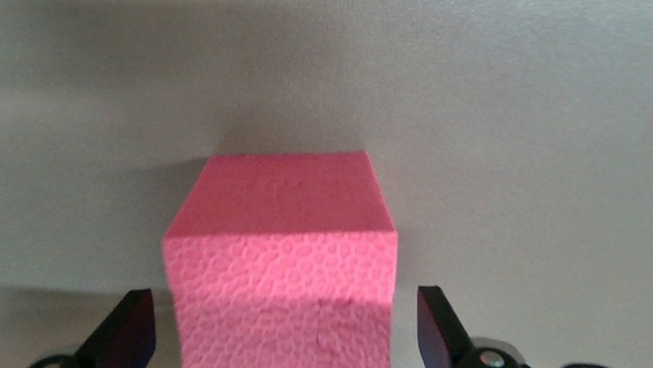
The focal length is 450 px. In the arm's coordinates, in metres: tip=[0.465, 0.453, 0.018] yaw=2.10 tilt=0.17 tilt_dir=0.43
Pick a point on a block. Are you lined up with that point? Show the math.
Block: at (281, 243)
Going straight down, the gripper lands at: (286, 295)
Gap right in the picture ≈ 0.003 m
Gap up in the picture ≈ 0.047 m
Picture right, in the arm's axes = (cos(yaw), sin(yaw)) = (cos(2.10), sin(2.10)) = (-0.505, 0.863)
Picture up, in the arm's axes = (-sin(yaw), cos(yaw)) = (-0.863, -0.505)
Move = gap right · picture right + gap up · picture up = 0.003 · (-0.505, 0.863) + 0.047 · (-0.863, -0.505) = (-0.042, -0.021) m
Goal = tip + move = (0.465, 0.453) + (-0.042, -0.021) = (0.423, 0.432) m
Distance to move = √((-0.042)² + (-0.021)²) = 0.047 m
Lined up (within 0.02 m)? 0.047 ≥ 0.02, so no
